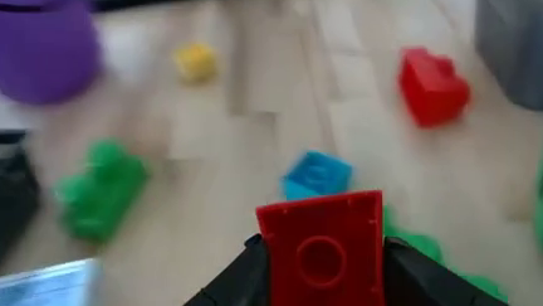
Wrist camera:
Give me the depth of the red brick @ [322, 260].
Somewhere near 9 cm.

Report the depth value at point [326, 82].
Estimated at 37 cm.

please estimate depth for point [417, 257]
Maybe 9 cm.

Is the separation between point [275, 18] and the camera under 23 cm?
no

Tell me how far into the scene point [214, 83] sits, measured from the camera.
It's 39 cm away.

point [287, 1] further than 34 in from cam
no

